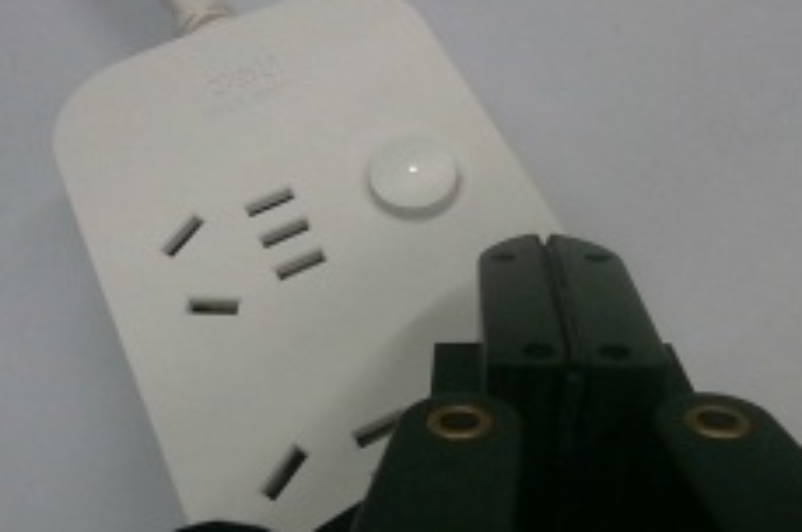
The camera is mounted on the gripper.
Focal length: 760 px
Query: I'd like to know the width of the round button at [415, 166]. No need to be exact.
Result: 14 mm
Query: Can you tell how far the round button at [415, 166] is from the camera?
[A] 205 mm
[B] 125 mm
[C] 334 mm
Result: [B] 125 mm
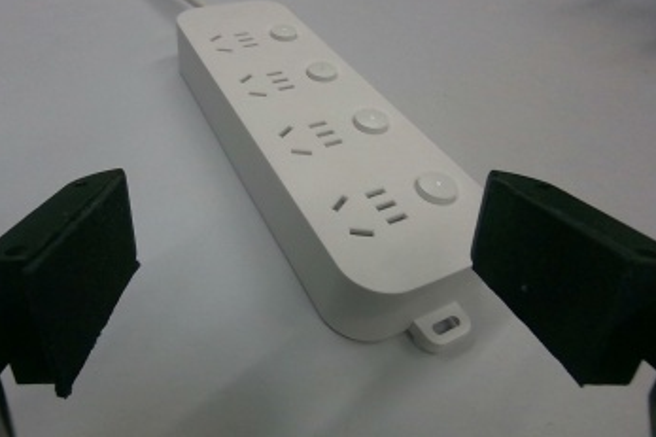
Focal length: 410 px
Query: I'd like to know the width of the round white button at [437, 188]. No need to be exact.
Result: 15 mm
Query: Can you tell how far the round white button at [437, 188] is from the camera?
[A] 150 mm
[B] 21 mm
[C] 41 mm
[D] 78 mm
Result: [A] 150 mm
